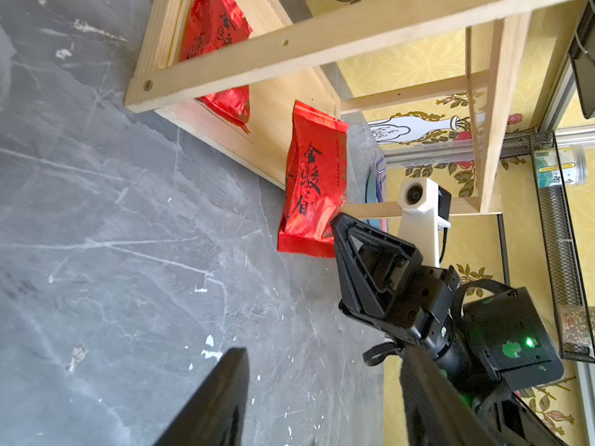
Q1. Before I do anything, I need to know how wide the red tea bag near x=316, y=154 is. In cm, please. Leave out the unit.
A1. 5.0

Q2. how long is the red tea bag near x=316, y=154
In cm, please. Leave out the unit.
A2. 10.6

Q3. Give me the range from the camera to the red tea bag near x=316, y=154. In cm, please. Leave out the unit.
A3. 23.6

